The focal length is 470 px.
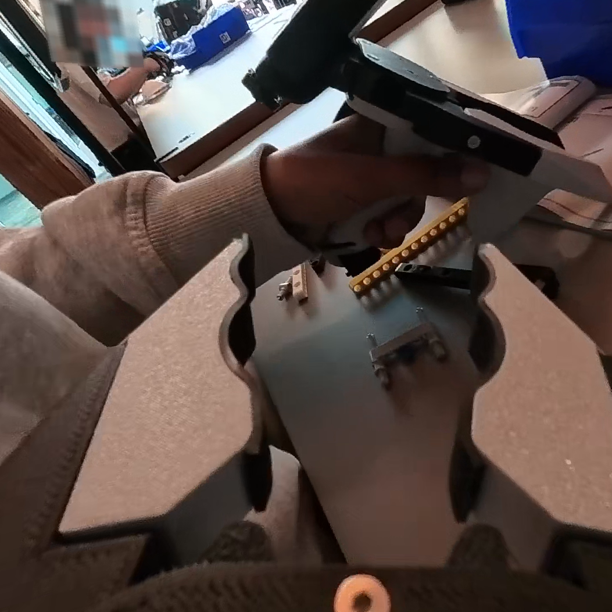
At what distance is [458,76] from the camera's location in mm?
489

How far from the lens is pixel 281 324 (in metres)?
0.336

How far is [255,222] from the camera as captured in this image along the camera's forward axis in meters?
0.260

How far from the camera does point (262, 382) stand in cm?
30.7

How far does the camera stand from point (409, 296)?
28.0 cm

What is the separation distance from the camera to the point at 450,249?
29.0cm

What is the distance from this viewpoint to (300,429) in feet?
0.836

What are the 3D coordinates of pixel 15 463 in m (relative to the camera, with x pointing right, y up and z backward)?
(-0.041, -0.023, -0.076)

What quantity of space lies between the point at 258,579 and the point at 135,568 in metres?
0.017

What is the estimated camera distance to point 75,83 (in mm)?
1080

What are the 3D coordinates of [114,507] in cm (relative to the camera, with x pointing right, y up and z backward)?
(-2.5, -2.7, -6.9)

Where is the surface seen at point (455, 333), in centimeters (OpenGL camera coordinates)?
(8.0, -1.4, -23.9)

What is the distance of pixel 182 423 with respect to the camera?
3.10 inches
